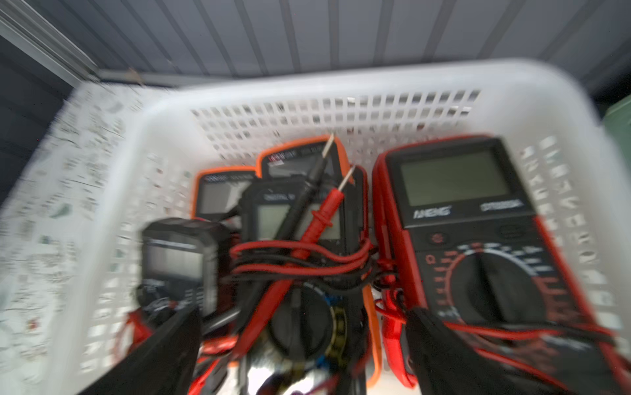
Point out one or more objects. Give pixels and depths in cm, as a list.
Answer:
- red-cased meter [471, 239]: 13.0 cm
- small black meter [181, 260]: 15.0 cm
- lead-wrapped multimeter [300, 328]: 14.1 cm
- white perforated basket [341, 79]: 18.5 cm

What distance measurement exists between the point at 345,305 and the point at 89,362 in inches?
7.82

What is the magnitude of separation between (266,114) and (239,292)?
15.0 cm

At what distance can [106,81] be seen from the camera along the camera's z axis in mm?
393

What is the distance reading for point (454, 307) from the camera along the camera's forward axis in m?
0.116

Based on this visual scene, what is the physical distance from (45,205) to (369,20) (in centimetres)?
49.2

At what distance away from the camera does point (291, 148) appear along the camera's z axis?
19.0cm

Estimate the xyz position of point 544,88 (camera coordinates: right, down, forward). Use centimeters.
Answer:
(16.2, -6.7, 15.0)

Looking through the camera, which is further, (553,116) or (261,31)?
(261,31)

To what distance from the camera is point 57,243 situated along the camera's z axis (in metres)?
0.294

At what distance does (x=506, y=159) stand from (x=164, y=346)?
0.674 ft

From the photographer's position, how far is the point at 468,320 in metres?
0.112

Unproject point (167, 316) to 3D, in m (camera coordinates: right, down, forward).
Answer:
(-0.091, 0.074, 0.144)

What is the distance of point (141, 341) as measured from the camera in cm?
14.0

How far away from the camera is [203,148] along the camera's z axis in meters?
0.255

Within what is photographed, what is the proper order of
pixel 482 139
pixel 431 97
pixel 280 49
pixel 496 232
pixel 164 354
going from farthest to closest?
pixel 280 49 > pixel 431 97 > pixel 482 139 > pixel 496 232 > pixel 164 354

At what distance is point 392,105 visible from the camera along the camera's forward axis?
199 mm

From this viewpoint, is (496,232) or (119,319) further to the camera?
(119,319)
